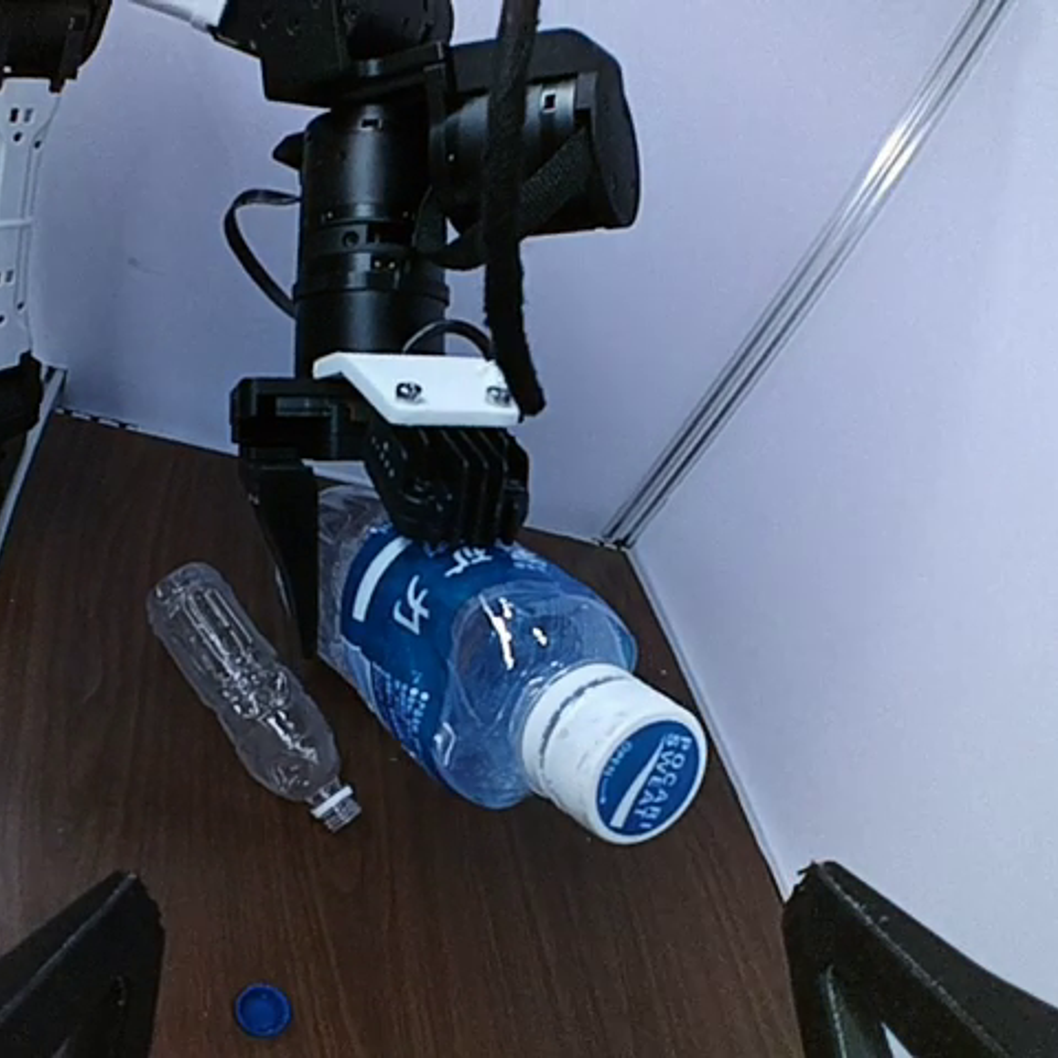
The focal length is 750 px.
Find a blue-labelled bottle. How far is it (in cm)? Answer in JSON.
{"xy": [486, 655], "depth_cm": 16.0}
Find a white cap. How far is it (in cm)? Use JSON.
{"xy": [613, 750], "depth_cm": 12.6}
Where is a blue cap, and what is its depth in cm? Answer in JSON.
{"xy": [261, 1008], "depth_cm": 36.0}
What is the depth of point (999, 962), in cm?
43.2
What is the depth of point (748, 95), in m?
0.627
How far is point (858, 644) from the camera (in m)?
0.655
